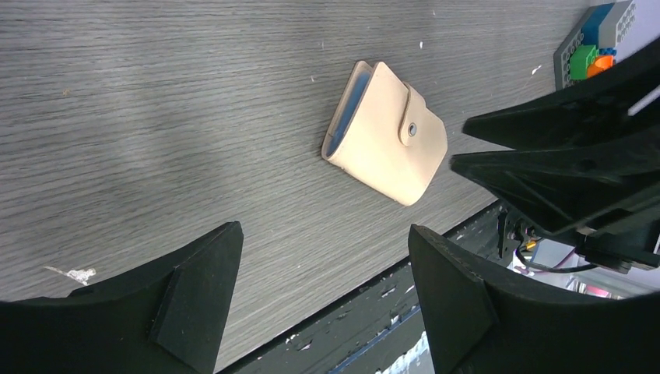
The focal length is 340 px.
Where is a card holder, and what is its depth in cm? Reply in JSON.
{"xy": [386, 136], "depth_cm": 24.3}
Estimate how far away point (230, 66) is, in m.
0.183
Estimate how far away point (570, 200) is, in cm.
20.2
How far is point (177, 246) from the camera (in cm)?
18.6
